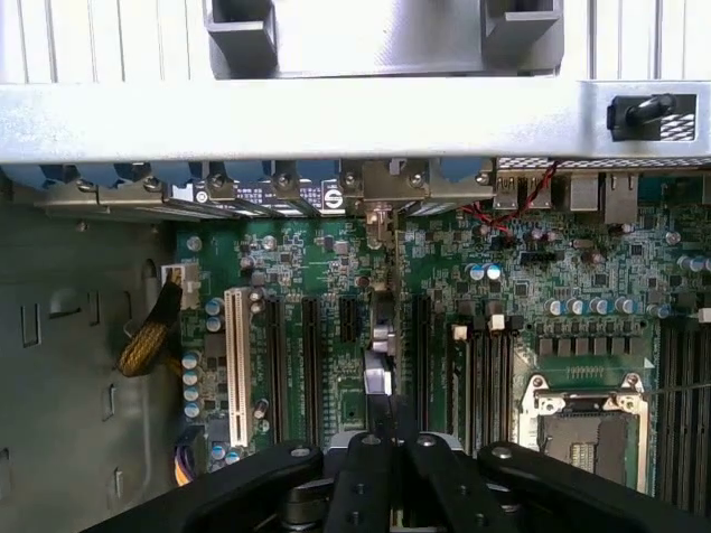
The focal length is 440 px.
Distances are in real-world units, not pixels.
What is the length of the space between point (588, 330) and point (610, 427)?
5.8 cm

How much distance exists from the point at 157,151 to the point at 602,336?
0.819ft

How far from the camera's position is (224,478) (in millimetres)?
90

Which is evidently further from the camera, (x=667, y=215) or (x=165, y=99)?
(x=667, y=215)

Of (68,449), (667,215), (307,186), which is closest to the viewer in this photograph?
(307,186)

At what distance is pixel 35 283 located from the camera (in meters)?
0.147

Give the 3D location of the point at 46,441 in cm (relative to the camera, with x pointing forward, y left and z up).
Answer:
(15.0, 10.7, -6.1)

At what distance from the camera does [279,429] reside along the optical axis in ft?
0.817

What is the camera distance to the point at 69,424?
0.163 meters

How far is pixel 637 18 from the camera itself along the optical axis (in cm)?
26.2

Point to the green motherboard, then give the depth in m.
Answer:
[334, 290], 0.248 m

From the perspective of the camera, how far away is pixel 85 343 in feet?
0.571

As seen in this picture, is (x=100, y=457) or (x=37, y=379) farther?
(x=100, y=457)

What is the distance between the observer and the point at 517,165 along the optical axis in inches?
7.91

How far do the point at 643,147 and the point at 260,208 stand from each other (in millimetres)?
138

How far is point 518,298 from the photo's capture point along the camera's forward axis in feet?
0.816

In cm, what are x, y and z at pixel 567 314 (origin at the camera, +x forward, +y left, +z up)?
(24.9, -12.0, -2.7)

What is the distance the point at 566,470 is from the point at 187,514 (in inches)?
3.02
